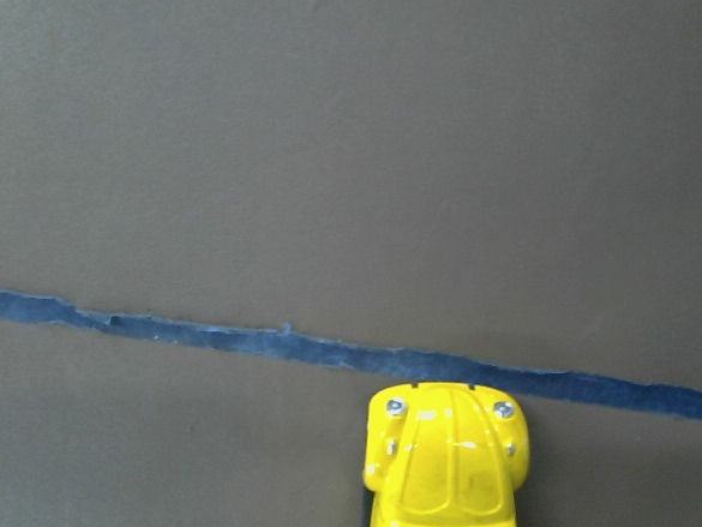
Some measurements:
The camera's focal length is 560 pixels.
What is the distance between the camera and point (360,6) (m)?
0.176 m

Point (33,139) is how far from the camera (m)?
0.177 m

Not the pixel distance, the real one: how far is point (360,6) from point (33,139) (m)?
0.111 m

